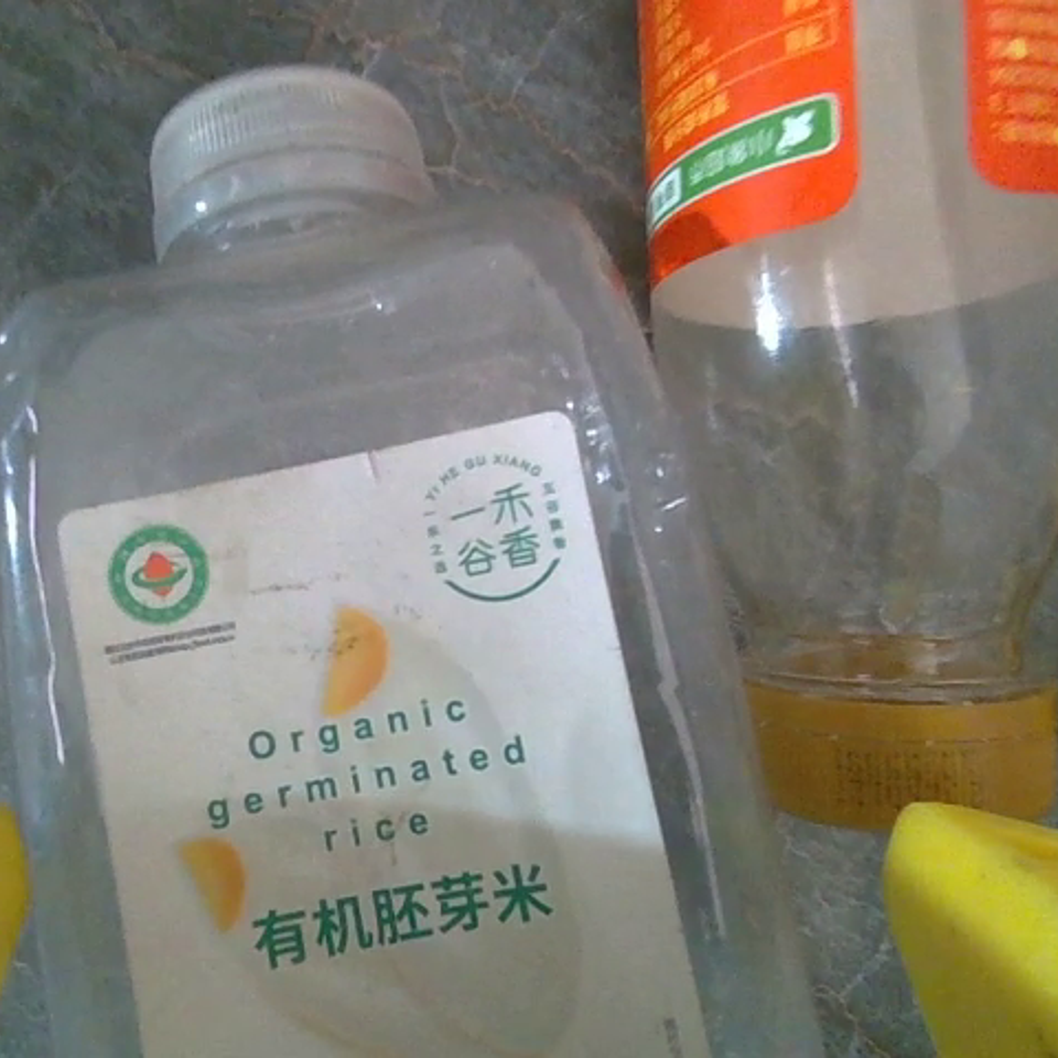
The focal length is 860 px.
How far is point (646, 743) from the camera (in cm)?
9.5
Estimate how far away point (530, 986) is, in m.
0.09
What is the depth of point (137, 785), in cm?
9.6
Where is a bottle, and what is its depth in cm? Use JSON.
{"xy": [351, 552], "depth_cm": 9.9}
